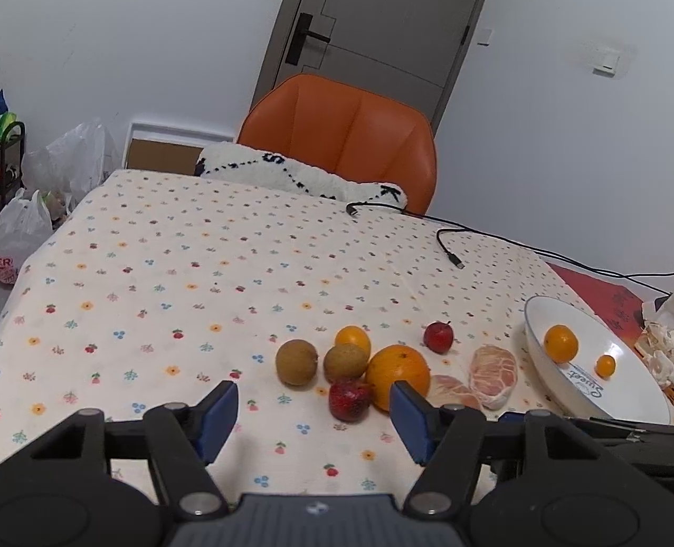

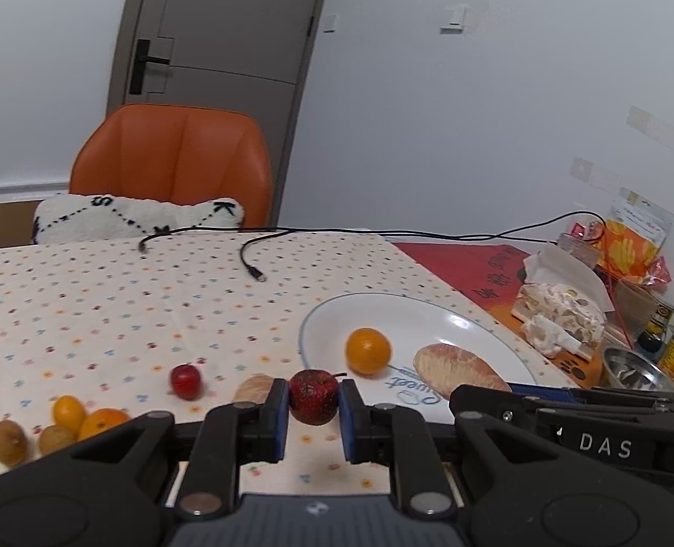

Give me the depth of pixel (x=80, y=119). 126.1 centimeters.
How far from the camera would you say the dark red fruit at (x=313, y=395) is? 14.5 centimeters.
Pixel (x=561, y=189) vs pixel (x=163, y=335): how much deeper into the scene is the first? 54.5 centimeters.
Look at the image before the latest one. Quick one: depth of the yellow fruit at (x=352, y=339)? 26.0 centimeters.
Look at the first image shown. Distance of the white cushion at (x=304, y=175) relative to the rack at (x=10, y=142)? 130.5 centimeters.
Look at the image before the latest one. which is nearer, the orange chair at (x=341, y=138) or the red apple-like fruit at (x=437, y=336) The red apple-like fruit.
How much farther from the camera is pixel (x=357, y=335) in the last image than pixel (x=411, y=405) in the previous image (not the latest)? 19.3 centimeters.
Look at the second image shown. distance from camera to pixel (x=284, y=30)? 156.3 centimeters.
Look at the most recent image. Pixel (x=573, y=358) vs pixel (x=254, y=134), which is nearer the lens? Pixel (x=573, y=358).
